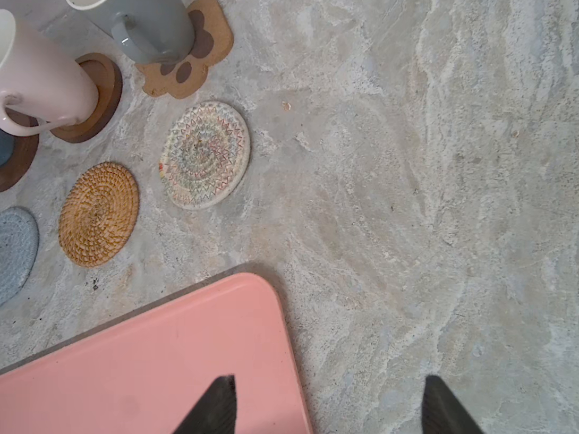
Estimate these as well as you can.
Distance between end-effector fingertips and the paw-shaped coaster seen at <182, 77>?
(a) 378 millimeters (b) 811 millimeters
a

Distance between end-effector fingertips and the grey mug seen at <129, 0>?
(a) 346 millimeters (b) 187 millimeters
a

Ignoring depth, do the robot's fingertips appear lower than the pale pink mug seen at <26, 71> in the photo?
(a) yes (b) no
a

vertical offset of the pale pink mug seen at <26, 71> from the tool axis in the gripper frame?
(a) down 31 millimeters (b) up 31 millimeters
b

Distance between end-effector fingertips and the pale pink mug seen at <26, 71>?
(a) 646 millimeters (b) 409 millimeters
b

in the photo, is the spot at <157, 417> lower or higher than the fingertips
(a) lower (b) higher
a

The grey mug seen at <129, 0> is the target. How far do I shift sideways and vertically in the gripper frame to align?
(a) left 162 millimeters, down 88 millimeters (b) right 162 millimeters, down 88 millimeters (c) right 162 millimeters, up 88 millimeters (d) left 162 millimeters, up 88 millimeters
d

